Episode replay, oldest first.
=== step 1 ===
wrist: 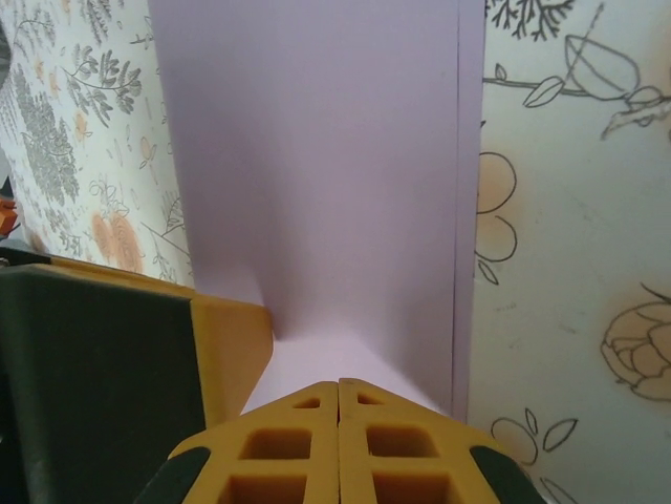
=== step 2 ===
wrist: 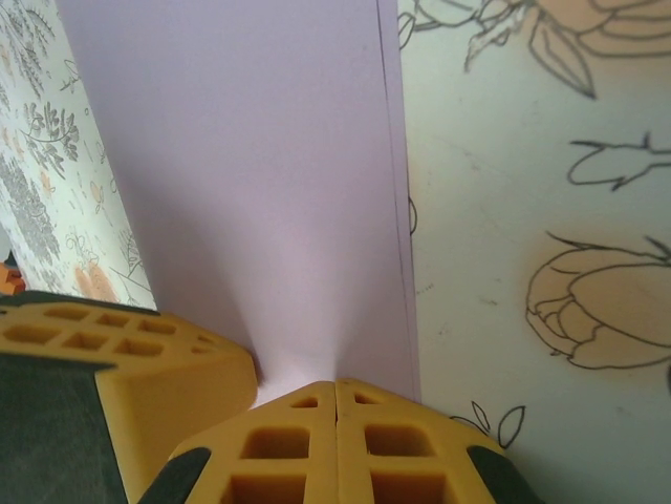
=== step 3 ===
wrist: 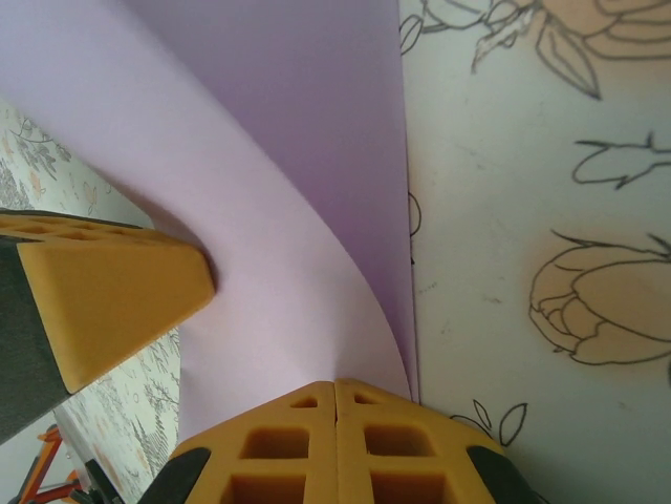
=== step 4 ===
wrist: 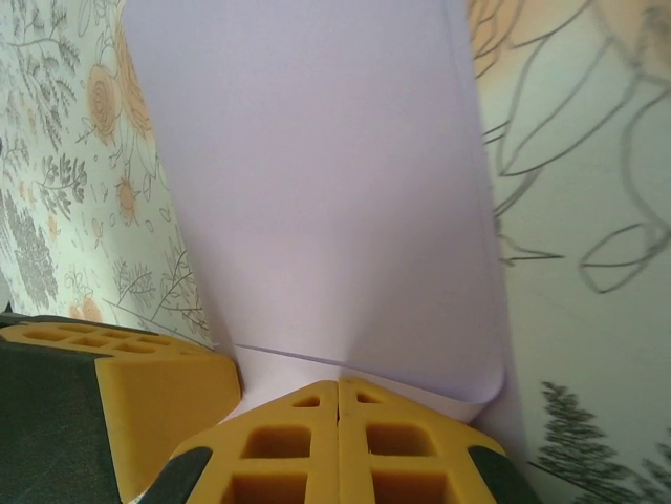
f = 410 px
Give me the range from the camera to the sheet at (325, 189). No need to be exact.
From the lens, the sheet at (325, 189) is about 9 centimeters away.

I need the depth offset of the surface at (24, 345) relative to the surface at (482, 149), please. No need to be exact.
Depth-wise, the surface at (24, 345) exceeds the surface at (482, 149) by 4 centimeters.

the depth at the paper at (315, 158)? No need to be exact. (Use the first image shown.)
Looking through the camera, the paper at (315, 158) is about 10 centimeters away.

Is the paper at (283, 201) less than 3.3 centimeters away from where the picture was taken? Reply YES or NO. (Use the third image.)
NO

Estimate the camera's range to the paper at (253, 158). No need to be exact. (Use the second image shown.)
From the lens, the paper at (253, 158) is about 9 centimeters away.

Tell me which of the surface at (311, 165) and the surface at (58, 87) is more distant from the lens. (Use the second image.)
Out of the surface at (311, 165) and the surface at (58, 87), the one further from the camera is the surface at (58, 87).

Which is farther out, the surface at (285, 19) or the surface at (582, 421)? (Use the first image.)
Of the surface at (285, 19) and the surface at (582, 421), the camera is farther from the surface at (285, 19).

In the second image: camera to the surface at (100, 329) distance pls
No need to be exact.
The camera is separated from the surface at (100, 329) by 10 centimeters.

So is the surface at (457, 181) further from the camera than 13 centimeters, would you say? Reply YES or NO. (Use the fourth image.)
NO

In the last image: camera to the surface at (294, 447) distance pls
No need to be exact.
Relative to the camera, the surface at (294, 447) sits at a depth of 7 centimeters.

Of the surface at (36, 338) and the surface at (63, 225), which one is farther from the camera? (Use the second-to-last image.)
Given the surface at (63, 225) and the surface at (36, 338), the farther one from the lens is the surface at (63, 225).

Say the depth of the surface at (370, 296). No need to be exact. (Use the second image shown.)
From the lens, the surface at (370, 296) is about 8 centimeters away.

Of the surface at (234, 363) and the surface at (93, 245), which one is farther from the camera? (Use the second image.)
As for the surface at (93, 245) and the surface at (234, 363), the farther away is the surface at (93, 245).

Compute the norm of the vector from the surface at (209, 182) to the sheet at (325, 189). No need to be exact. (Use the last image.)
distance from the surface at (209, 182) to the sheet at (325, 189) is roughly 5 centimeters

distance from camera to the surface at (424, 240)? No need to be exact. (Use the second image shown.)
Measured from the camera, the surface at (424, 240) is 6 centimeters away.

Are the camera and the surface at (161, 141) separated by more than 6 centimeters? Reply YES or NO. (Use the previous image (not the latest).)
YES

